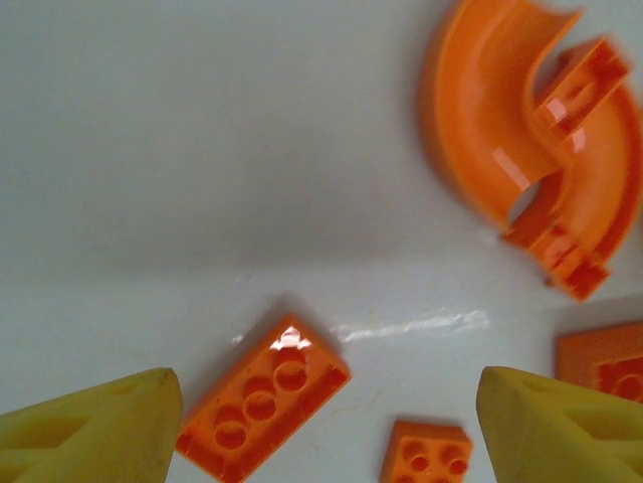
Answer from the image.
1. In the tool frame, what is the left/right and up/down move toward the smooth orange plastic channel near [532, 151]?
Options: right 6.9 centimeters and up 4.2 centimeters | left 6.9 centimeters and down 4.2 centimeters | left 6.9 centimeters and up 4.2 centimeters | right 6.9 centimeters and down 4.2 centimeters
right 6.9 centimeters and up 4.2 centimeters
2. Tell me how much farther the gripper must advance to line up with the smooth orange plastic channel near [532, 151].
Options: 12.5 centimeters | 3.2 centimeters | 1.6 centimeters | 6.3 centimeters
6.3 centimeters
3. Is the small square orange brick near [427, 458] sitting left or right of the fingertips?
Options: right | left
right
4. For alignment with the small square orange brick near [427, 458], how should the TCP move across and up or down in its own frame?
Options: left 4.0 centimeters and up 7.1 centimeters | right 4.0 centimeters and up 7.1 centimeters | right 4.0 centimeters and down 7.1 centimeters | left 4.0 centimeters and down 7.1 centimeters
right 4.0 centimeters and down 7.1 centimeters
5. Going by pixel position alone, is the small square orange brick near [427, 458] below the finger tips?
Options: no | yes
yes
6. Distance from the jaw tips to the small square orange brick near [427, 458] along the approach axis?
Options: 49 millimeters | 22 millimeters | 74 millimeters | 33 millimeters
33 millimeters
